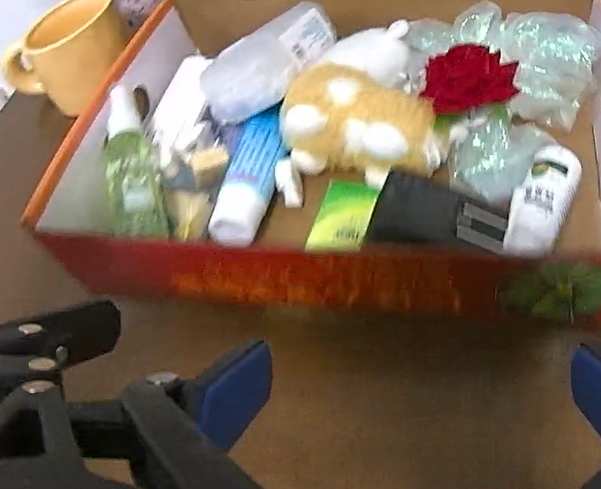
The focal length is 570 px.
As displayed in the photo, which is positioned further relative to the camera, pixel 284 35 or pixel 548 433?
pixel 284 35

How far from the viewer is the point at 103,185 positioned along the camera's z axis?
0.364m

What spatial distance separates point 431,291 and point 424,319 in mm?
35

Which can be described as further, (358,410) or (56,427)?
(358,410)

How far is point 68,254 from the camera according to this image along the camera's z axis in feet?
1.020

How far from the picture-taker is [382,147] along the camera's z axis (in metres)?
0.298

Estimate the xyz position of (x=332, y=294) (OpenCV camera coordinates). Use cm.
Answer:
(1.5, 2.4, 27.7)

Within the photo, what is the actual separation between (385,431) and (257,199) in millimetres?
146

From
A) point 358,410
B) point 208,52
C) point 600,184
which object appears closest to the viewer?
point 358,410

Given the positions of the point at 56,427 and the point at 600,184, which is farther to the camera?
the point at 600,184

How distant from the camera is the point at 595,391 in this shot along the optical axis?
0.107 metres

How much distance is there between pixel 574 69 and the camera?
0.297 meters

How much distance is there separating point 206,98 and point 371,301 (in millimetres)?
182

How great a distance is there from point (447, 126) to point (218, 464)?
0.892ft

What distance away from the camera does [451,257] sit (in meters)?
0.224

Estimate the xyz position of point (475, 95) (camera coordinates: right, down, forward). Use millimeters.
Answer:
(92, -80, 291)

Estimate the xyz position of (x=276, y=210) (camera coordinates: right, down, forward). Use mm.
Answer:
(-14, -21, 349)

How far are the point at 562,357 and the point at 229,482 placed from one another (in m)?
0.230

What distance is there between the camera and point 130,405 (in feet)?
0.293

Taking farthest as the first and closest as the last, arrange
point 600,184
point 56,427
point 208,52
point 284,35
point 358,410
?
point 208,52 → point 284,35 → point 600,184 → point 358,410 → point 56,427

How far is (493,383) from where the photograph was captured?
25.6cm

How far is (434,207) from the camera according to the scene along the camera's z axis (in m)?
0.244

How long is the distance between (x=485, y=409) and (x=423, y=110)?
0.161 meters
